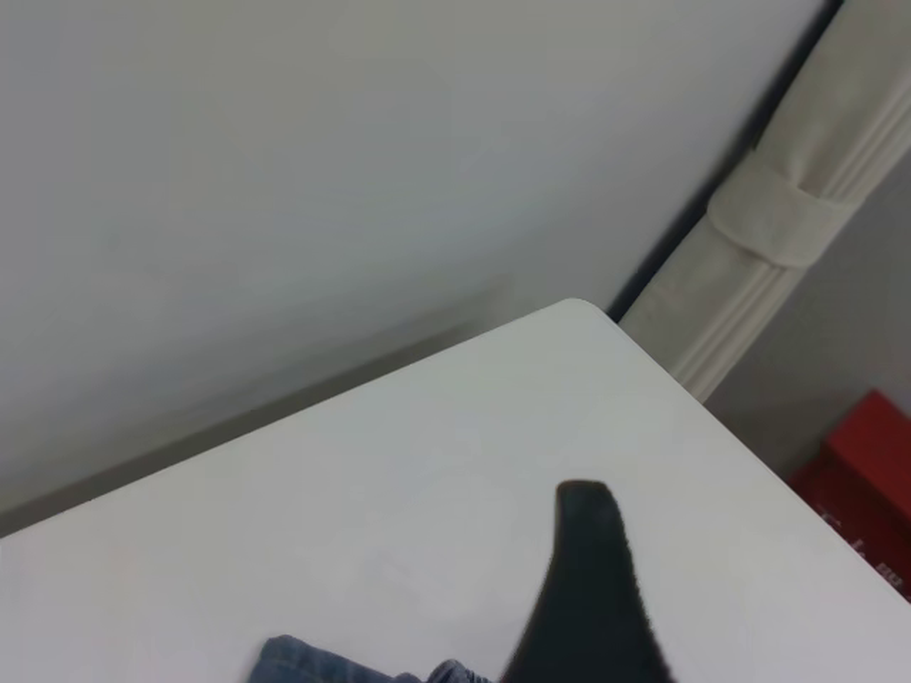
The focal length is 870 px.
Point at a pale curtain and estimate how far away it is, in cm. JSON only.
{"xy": [797, 214], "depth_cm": 119.4}
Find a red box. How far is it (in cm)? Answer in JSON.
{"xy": [871, 471], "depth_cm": 140.9}
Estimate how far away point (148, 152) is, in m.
0.460
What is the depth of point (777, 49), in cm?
102.5
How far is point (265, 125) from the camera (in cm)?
50.5
